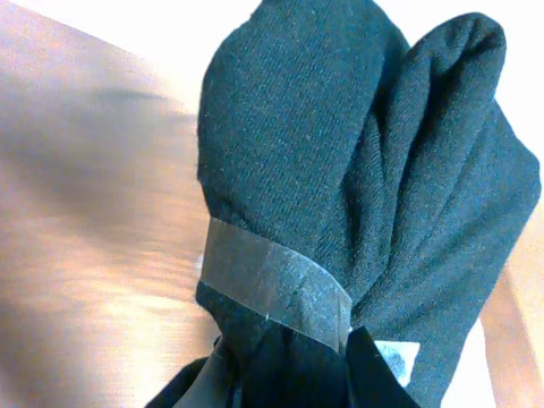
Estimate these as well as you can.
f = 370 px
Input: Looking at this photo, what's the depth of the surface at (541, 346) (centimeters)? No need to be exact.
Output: ~89 centimeters
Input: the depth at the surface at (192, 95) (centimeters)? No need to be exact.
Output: ~56 centimeters
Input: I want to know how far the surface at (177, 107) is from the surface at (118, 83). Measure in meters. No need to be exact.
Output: ~0.08 meters
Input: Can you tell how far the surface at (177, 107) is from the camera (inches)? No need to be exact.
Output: ~21 inches
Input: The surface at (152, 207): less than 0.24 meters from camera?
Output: no
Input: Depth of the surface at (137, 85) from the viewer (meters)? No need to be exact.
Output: ~0.51 meters
